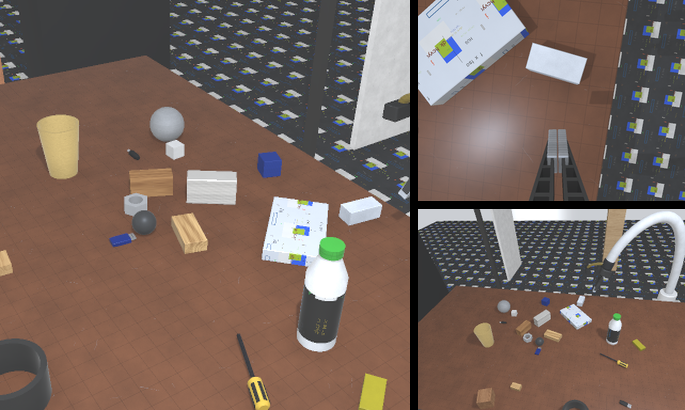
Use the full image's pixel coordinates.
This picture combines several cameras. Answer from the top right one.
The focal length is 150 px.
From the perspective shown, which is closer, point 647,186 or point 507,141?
point 507,141

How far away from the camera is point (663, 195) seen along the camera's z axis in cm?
97.9

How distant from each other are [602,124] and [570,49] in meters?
0.10

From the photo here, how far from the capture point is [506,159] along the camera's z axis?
20.7cm

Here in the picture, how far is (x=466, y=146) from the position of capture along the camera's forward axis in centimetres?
20.9

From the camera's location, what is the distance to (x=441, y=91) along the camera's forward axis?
0.602ft

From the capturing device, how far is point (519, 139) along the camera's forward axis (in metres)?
0.20

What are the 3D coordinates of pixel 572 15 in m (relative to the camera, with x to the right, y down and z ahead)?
(0.027, -0.107, 0.187)

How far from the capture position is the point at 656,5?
2.954 ft

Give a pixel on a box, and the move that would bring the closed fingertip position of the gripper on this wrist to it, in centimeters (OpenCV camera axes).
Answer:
[556,63], offset (0.1, -7.1, 4.6)

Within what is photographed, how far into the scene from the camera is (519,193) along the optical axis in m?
0.21

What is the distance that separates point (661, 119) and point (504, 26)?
110.5 centimetres

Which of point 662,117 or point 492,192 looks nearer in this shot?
point 492,192

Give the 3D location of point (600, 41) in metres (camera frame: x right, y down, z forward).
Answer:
(0.062, -0.075, 0.187)

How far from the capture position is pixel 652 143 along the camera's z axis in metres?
0.96

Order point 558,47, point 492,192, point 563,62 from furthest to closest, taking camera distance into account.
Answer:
1. point 492,192
2. point 558,47
3. point 563,62

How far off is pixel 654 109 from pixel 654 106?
20 millimetres

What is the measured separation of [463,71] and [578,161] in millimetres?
186
